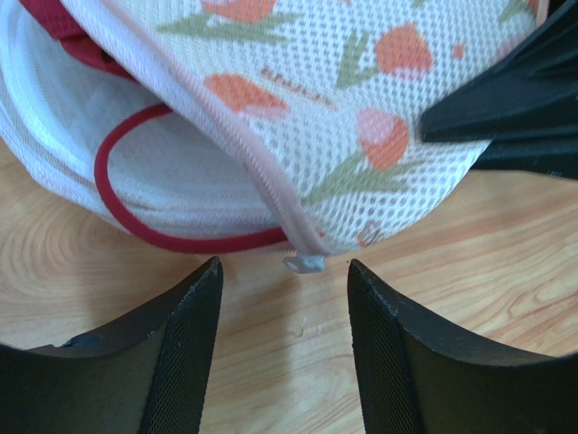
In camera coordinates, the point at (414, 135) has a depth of 12.9 cm.
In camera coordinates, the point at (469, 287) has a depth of 21.4 cm.
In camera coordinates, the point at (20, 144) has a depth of 14.1 cm.
